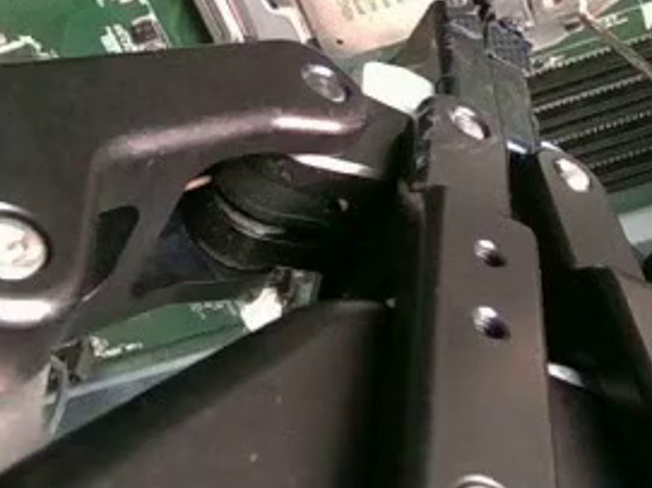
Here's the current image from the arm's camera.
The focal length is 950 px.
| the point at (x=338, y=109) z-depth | 11.2 centimeters |
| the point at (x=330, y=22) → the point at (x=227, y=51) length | 10.4 centimeters |
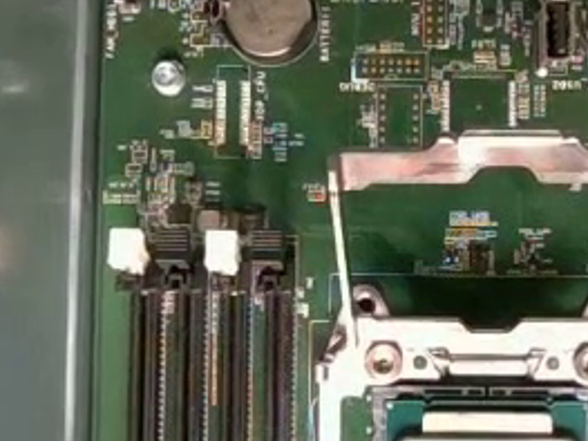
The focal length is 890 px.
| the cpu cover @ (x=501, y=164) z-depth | 19.3 centimeters |
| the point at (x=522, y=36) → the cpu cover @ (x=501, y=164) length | 3.2 centimeters |
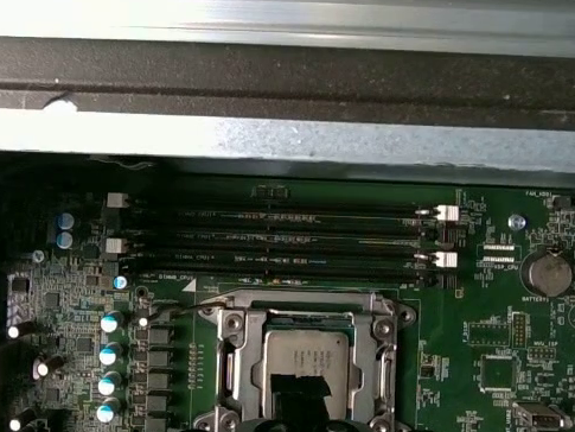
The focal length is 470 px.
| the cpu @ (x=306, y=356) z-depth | 21.7 centimeters |
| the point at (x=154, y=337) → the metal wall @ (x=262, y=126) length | 16.6 centimeters |
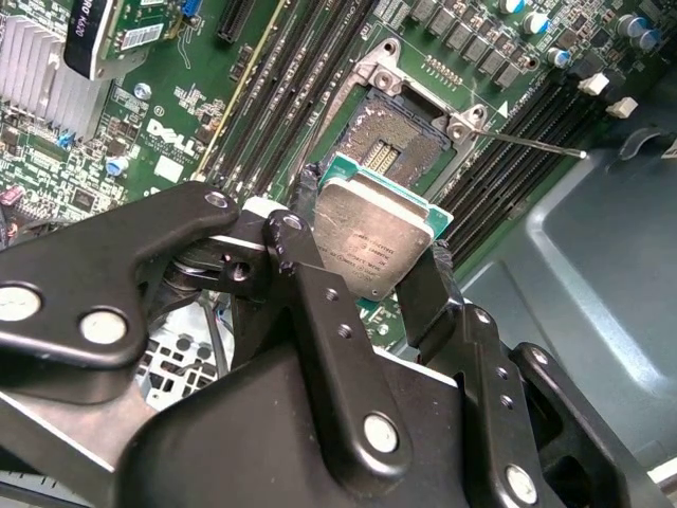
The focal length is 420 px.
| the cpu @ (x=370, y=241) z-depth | 14.4 centimeters |
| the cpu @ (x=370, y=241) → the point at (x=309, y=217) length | 2.8 centimeters |
